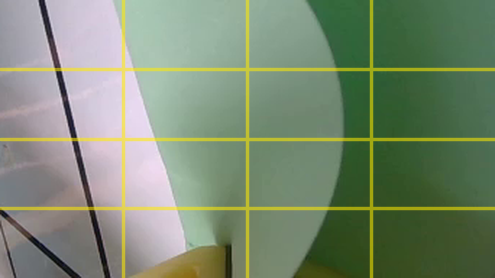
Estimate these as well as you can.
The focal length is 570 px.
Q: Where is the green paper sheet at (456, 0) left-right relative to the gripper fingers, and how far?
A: From here, 2.0cm right.
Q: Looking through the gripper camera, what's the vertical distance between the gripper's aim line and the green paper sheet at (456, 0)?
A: Move 5.4cm up.
